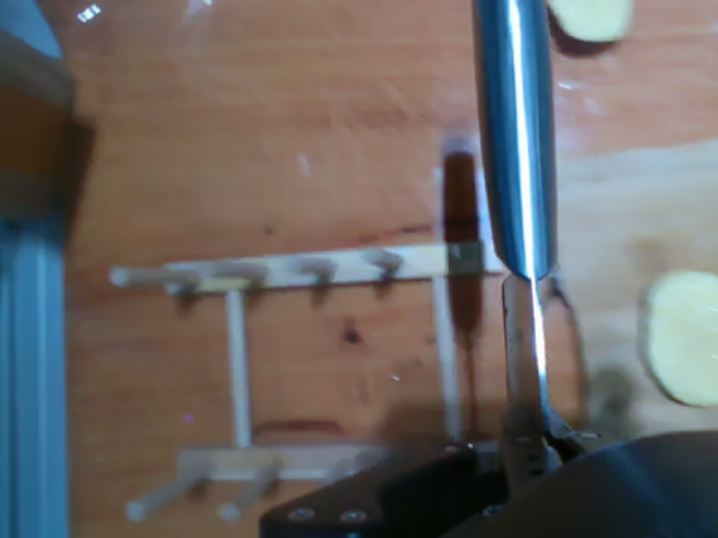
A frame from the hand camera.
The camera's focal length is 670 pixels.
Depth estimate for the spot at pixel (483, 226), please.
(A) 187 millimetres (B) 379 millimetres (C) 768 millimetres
(B)
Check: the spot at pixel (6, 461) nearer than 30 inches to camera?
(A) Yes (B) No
(A)
